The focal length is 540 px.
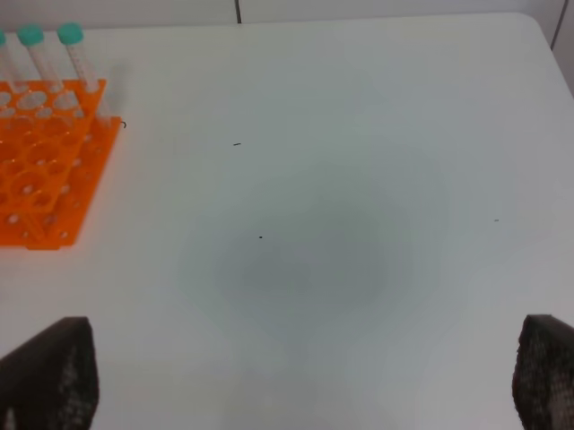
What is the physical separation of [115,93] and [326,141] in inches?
10.04

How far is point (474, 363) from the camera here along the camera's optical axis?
1.261ft

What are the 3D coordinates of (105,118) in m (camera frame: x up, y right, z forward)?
(0.102, -0.183, 0.553)

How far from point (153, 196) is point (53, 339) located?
16.34 inches

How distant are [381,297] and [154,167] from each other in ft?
0.851

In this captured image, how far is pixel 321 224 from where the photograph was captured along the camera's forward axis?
476 millimetres

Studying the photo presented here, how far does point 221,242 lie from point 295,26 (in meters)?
0.358

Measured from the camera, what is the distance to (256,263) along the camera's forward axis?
1.479 ft

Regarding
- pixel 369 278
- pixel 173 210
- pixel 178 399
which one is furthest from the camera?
pixel 173 210

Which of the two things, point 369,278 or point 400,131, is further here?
point 400,131

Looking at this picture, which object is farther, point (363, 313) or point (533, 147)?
point (533, 147)

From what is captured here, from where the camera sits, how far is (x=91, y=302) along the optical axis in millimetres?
435

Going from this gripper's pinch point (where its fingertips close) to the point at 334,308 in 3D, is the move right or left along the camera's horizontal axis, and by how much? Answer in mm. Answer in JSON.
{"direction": "right", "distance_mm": 34}

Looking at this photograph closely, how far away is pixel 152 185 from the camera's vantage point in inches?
20.43

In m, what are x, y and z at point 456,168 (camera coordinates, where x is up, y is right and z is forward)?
(0.047, 0.162, 0.512)

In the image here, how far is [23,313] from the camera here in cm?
43.1

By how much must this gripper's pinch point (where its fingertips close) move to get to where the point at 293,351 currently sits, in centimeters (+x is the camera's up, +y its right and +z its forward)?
(-6.7, 0.2, 27.7)

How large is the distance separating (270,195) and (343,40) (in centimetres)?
27.2

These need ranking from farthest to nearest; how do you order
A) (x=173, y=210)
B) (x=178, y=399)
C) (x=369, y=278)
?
(x=173, y=210) → (x=369, y=278) → (x=178, y=399)

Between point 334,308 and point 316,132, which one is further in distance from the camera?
point 316,132

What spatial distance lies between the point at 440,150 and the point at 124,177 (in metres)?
0.310

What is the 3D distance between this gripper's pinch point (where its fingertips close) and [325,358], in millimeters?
282

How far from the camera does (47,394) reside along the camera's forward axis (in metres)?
0.098

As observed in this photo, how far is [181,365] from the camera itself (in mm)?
394

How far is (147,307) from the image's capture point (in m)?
0.428

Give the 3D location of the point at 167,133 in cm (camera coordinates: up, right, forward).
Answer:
(8.9, -12.3, 56.8)

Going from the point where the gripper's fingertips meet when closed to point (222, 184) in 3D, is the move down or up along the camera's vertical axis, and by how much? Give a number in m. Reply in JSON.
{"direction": "up", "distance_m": 0.063}
